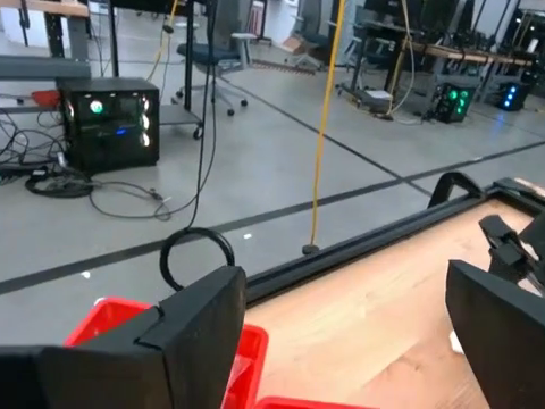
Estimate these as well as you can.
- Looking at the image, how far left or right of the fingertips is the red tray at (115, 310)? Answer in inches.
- left by 5.5 inches
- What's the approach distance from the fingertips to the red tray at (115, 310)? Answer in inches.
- 4.1 inches
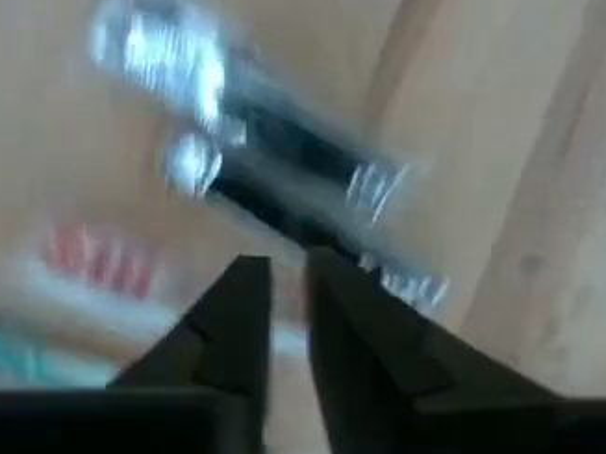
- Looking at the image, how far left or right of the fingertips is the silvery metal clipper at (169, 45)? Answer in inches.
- left by 0.9 inches
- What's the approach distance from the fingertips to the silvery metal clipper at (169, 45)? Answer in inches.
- 1.6 inches
